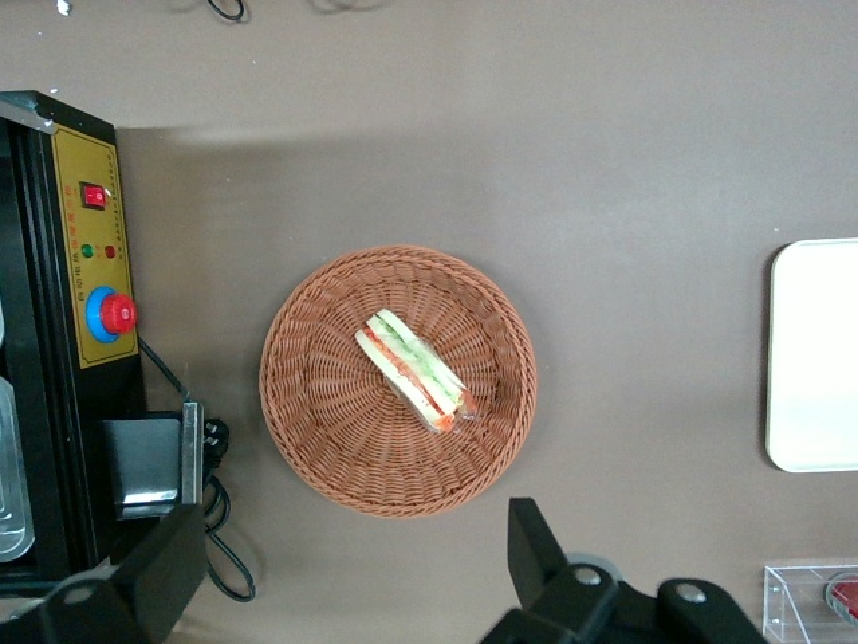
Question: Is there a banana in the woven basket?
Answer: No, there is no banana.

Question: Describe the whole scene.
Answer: A round woven basket holding a wrapped sandwich sits on a grey-beige surface. On the left is a black machine with a yellow control panel and a cable, and on the right are a white rounded board or tray and a clear container. Black gripper parts show along the bottom edge.

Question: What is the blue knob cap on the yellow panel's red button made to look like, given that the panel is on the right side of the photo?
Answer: The panel is on the left, not the right.

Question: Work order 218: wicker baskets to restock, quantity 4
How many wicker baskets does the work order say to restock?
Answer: 4 baskets

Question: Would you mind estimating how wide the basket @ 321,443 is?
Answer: Roughly 292 mm.

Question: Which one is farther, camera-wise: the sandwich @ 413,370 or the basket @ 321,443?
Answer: The basket.

